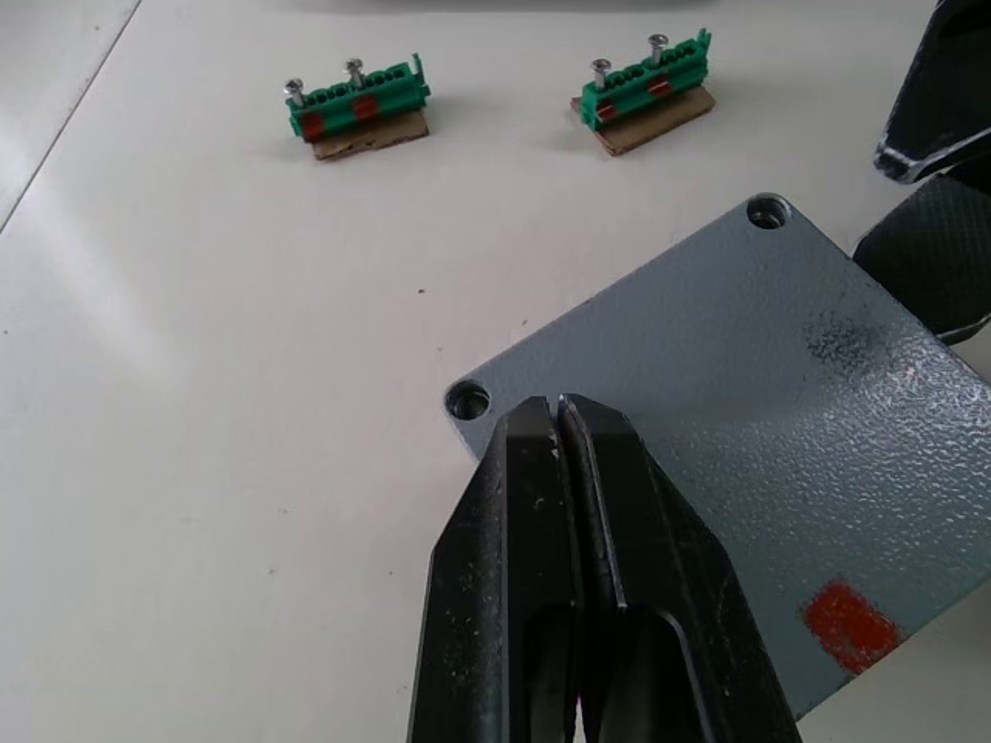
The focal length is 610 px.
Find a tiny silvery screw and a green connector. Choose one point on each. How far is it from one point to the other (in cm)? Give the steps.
Tiny silvery screw: at (600, 65), depth ≈ 19.8 cm
Green connector: at (624, 92), depth ≈ 20.3 cm
Difference across the image ≈ 1.1 cm
Depth difference = 20.3 − 19.8 = 0.5 cm
Total distance = √(difference across the image² + depth difference²) = √(1.1² + 0.5²) = 1.2 cm
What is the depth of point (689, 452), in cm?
10.3
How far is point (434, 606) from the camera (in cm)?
6.0
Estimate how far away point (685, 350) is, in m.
0.111
